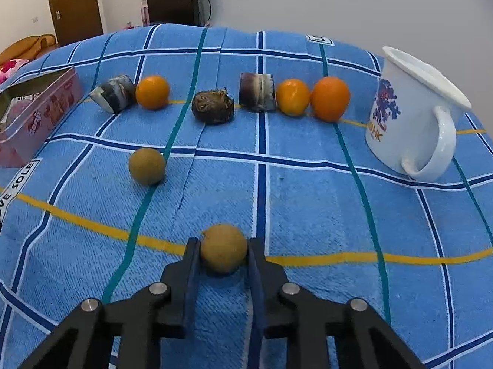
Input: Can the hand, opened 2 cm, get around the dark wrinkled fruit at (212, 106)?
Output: No
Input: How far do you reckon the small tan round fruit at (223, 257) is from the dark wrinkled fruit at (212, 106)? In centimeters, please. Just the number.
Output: 13.7
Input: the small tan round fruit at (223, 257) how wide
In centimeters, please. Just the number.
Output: 2.4
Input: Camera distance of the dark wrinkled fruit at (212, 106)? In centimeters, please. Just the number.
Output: 19.4
